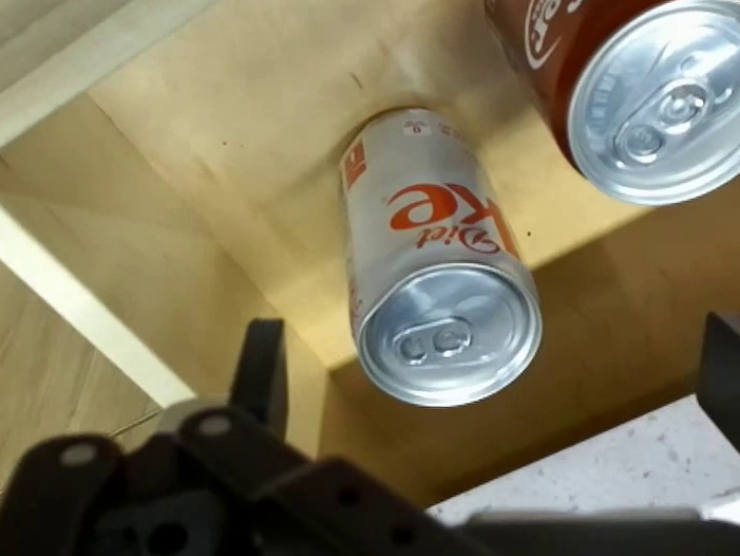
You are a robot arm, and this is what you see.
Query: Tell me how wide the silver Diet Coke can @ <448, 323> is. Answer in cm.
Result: 4.7 cm.
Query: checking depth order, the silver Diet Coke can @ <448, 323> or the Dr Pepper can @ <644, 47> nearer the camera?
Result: The Dr Pepper can.
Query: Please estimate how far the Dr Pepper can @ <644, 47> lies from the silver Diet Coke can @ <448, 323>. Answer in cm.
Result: 8.5 cm.
